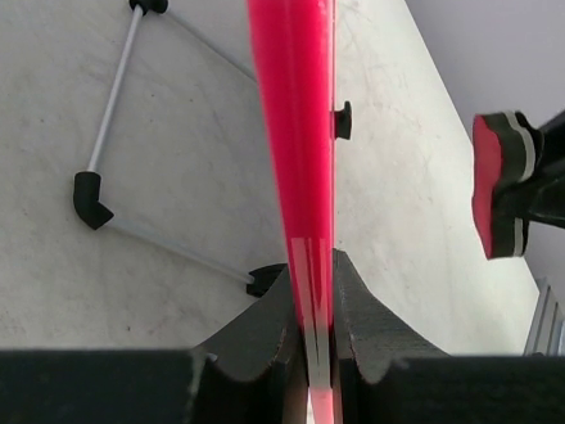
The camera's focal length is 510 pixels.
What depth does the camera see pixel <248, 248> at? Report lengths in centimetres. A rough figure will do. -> I'd say 30 centimetres.
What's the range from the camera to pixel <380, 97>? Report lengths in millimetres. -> It's 529 millimetres away.
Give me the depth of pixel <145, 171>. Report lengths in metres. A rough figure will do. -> I'd say 0.26 metres.
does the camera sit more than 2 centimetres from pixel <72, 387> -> yes
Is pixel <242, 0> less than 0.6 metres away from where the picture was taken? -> yes
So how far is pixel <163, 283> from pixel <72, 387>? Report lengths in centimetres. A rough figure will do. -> Roughly 22 centimetres.
